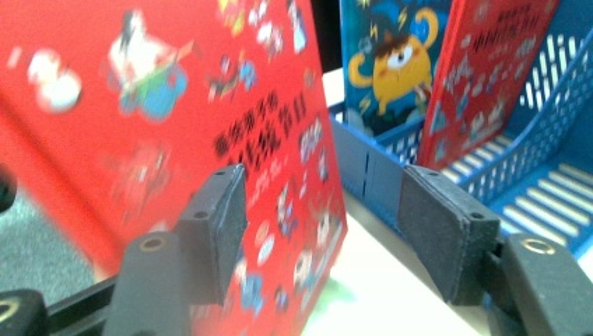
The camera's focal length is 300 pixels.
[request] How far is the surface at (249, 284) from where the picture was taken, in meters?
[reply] 0.164
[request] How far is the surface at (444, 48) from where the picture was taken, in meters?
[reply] 0.270
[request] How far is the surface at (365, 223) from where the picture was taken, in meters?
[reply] 0.329
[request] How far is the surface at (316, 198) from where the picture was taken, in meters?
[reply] 0.227
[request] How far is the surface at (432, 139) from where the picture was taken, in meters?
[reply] 0.325
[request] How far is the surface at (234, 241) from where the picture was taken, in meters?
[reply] 0.086
